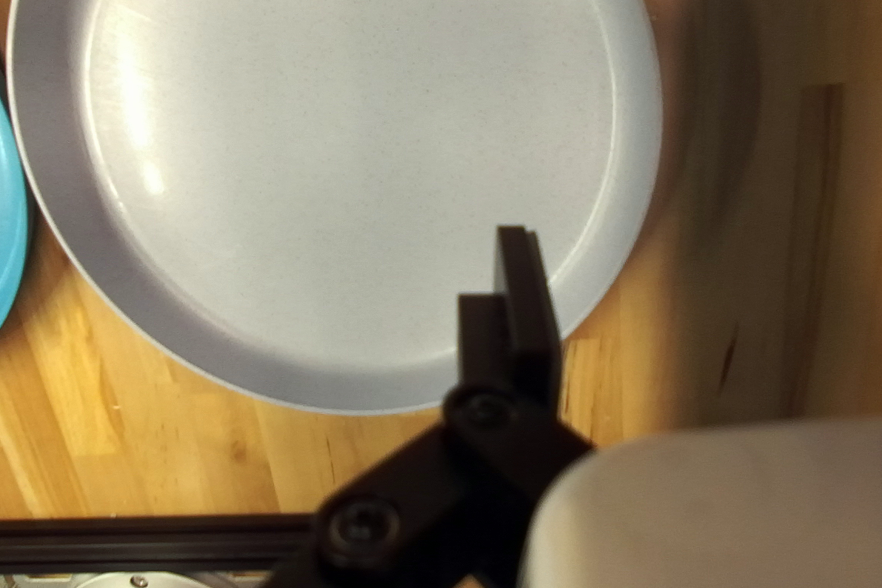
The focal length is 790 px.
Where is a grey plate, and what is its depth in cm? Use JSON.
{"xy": [341, 127], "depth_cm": 32.1}
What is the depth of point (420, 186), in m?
0.329
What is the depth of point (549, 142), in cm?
31.6
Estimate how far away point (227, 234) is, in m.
0.345
